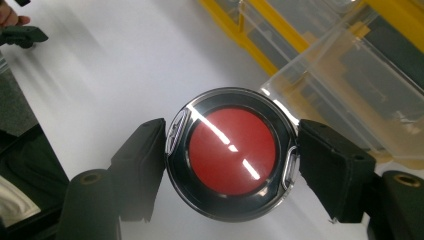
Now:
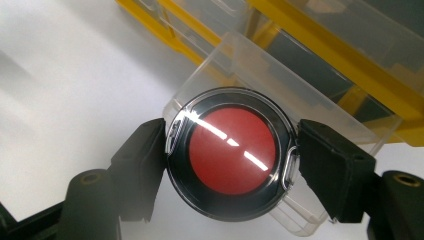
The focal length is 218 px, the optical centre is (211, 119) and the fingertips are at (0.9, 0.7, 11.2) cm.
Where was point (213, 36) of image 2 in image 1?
[294, 33]
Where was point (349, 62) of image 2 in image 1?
out of view
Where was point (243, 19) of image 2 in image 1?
[345, 15]
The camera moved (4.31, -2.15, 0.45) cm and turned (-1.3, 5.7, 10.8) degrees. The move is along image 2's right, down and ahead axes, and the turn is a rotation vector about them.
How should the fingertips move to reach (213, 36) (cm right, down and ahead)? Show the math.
Same point in image 1: (294, 33)
Lens distortion: small
Without the rotation = (294, 33) rotated by (1.3, -5.7, -10.8) degrees = (253, 18)
Parallax in x = 253 − 213 = 40 px
Pixels from centre = 253 − 211 = 42 px
Depth = (focal length × move right − pixels from centre × move ahead) ÷ parallax = (218 × 4.31 − 42 × 0.45) ÷ 40 = (939.58 − 18.9) ÷ 40 = 920.68 ÷ 40 = 23.0 cm
Right of the camera = (x − centre x) × depth ÷ focal length = (213 − 211) × 23.0 ÷ 218 = 0.2 cm
Down from the camera = (y − centre y) × depth ÷ focal length = (36 − 119) × 23.0 ÷ 218 = -8.8 cm
From the fingertips = (right, down, depth) − fingertips = (0.2, -8.8, 23.0) − (0.9, 0.7, 11.2) = (-0.7, -9.5, 11.8) cm
Between the fingers? no
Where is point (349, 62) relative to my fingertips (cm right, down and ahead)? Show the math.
Same point in image 1: out of view, so can't triangulate
Depth by eye ≈ 12.5 cm
Right of the camera = (x − centre x) × depth ÷ focal length = (349 − 211) × 12.5 ÷ 218 = 7.9 cm
Down from the camera = (y − centre y) × depth ÷ focal length = (62 − 119) × 12.5 ÷ 218 = -3.3 cm
From the fingertips = (right, down, depth) − fingertips = (7.9, -3.3, 12.5) − (0.9, 0.7, 11.2) = (7.0, -4.0, 1.3) cm
Between the fingers? no
